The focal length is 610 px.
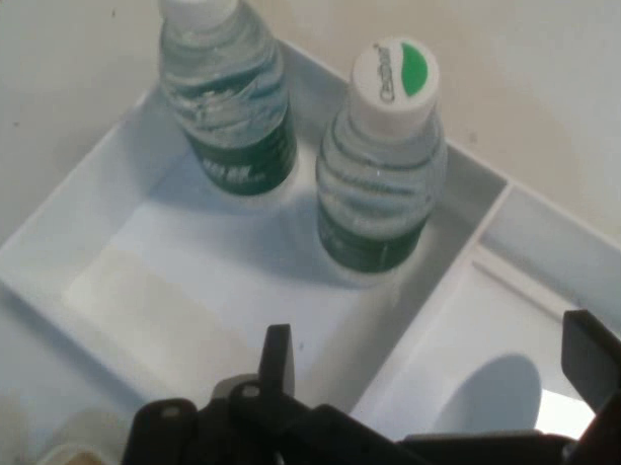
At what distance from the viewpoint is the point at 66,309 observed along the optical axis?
384 mm

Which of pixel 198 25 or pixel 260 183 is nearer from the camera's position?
pixel 198 25

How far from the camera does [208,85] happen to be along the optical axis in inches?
11.00

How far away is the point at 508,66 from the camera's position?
43.5 centimetres

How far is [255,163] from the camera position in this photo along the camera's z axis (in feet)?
1.116

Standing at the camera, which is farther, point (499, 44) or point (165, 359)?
point (499, 44)

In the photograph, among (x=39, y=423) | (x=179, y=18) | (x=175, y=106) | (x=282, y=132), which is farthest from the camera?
(x=39, y=423)

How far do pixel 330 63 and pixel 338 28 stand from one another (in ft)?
0.099

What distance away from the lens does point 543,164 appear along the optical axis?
1.345ft

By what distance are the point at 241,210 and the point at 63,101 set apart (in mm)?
157

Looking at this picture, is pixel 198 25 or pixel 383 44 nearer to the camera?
pixel 383 44

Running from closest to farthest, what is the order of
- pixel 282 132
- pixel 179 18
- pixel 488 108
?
pixel 179 18 → pixel 282 132 → pixel 488 108

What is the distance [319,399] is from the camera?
0.363 m

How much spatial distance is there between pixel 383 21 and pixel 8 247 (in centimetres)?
29.6

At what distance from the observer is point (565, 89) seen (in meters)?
0.427

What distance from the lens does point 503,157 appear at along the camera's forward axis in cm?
41.3

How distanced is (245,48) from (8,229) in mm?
233

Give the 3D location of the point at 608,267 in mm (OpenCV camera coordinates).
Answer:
(169, 20, 350)

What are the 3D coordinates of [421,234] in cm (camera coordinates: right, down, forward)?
(7.2, 0.1, 39.4)

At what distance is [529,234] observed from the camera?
14.49 inches

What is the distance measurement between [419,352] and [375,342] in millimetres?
76

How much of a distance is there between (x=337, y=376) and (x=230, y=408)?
0.819 feet

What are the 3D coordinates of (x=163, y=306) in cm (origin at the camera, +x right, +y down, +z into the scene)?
(-9.2, 4.6, 38.5)
